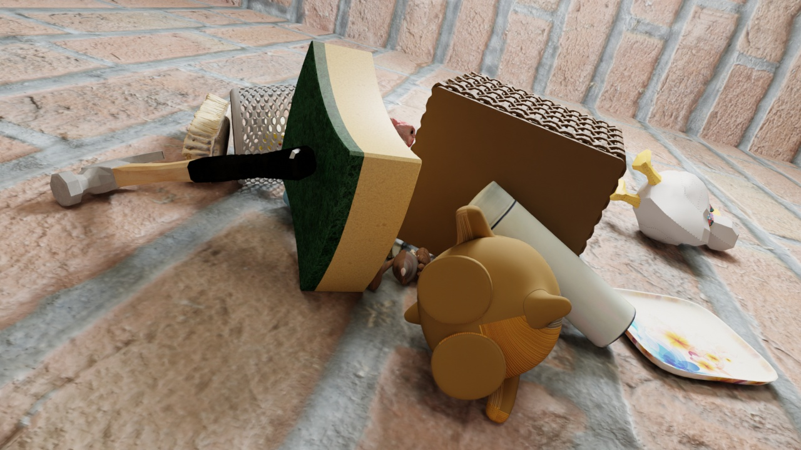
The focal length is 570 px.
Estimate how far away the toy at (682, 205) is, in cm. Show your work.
Opposite edges: (619, 180), (735, 243)
Real size parallel to the image plane ≈ 25.5 cm
Apparent size = sqrt((735 - 619)^2 + (243 - 180)^2) = 132 px
Distance = focal length * real size / apparent size = 570 * 25.5 / 132 = 110.1 cm
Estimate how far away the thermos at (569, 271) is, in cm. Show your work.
Opposite edges: (473, 198), (622, 333)
Real size parallel to the image plane ≈ 24.1 cm
Apparent size = sqrt((622 - 473)^2 + (333 - 198)^2) = 201 px
Distance = focal length * real size / apparent size = 570 * 24.1 / 201 = 68.3 cm
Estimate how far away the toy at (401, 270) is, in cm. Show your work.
Opposite edges: (369, 290), (427, 250)
Real size parallel to the image plane ≈ 8.7 cm
Apparent size = sqrt((427 - 369)^2 + (290 - 250)^2) = 70 px
Distance = focal length * real size / apparent size = 570 * 8.7 / 70 = 70.8 cm
